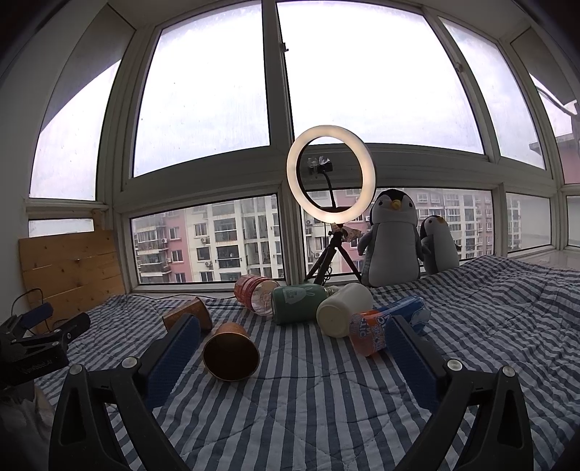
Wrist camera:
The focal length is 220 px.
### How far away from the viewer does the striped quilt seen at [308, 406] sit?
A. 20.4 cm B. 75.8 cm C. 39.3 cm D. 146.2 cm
A

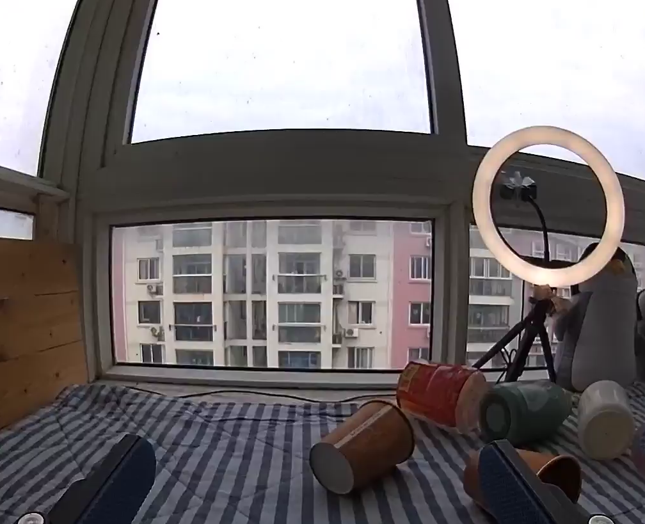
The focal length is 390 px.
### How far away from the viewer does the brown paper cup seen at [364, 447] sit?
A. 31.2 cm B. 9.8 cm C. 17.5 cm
A

